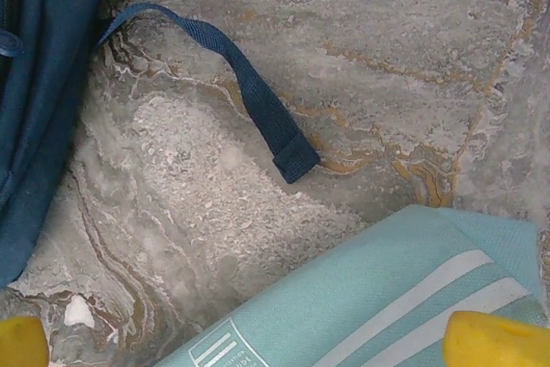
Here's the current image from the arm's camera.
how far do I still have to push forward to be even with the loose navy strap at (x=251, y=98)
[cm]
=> 13.1 cm
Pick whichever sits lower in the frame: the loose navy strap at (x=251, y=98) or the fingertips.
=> the fingertips
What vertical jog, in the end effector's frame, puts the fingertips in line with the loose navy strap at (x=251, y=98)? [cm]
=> up by 2.1 cm
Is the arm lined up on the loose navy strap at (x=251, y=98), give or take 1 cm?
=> no
